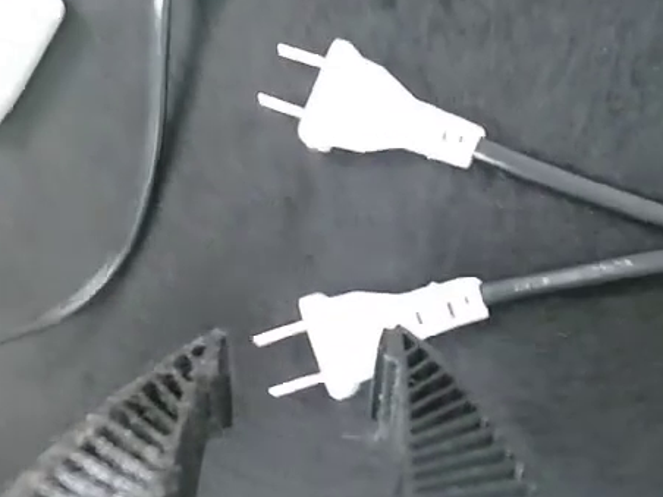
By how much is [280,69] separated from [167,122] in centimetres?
3.9

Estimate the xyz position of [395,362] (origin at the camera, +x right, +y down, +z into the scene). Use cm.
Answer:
(1.2, 2.1, 12.1)

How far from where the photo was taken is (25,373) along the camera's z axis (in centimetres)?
21.5

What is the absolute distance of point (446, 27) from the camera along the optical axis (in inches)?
6.59

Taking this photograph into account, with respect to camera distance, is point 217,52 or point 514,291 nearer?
point 514,291

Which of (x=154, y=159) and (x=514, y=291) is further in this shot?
(x=154, y=159)

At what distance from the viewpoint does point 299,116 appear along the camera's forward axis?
0.181 m

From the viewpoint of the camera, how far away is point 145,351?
0.643 feet

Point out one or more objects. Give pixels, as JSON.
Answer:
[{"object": "white two-prong plug", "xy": [371, 326]}]

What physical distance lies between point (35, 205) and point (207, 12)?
3.38 inches

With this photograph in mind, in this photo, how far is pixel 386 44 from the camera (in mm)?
173

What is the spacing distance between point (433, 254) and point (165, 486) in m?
0.093

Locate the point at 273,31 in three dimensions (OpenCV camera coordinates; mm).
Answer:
(-16, -60, 187)

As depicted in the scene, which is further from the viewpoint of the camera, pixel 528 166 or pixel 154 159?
pixel 154 159

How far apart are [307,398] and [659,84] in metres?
0.111

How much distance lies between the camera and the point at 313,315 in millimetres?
173

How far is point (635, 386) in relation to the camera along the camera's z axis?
0.146 meters

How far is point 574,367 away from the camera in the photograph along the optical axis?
151 millimetres
